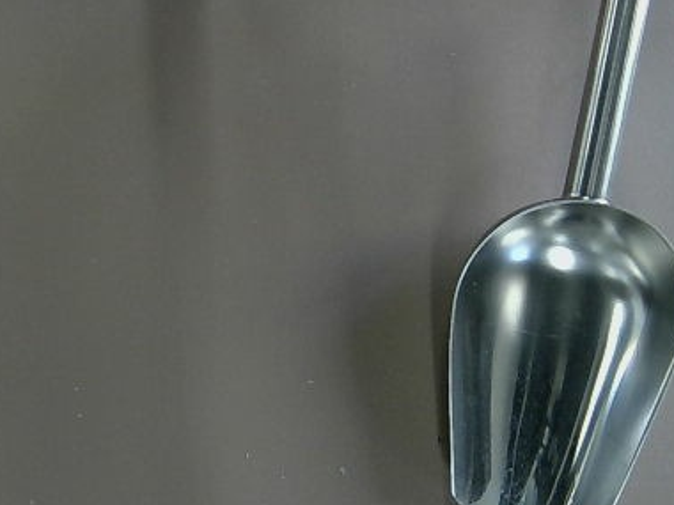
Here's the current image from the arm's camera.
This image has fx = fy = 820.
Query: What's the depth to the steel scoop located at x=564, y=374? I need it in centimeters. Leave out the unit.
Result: 35
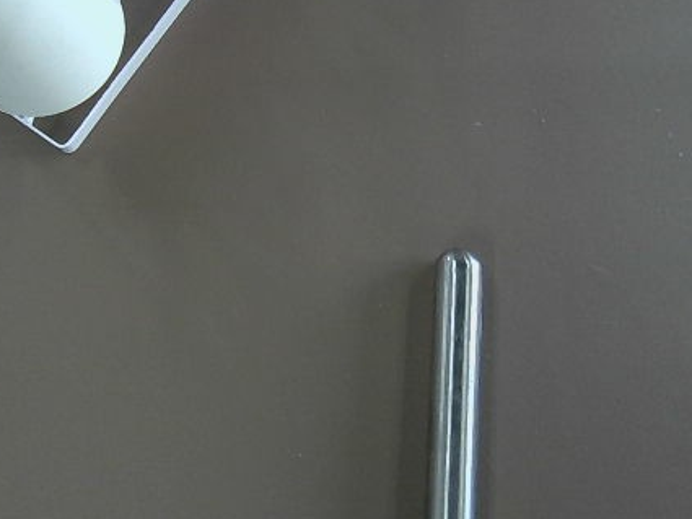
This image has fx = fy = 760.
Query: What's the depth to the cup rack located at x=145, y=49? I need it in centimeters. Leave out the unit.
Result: 40
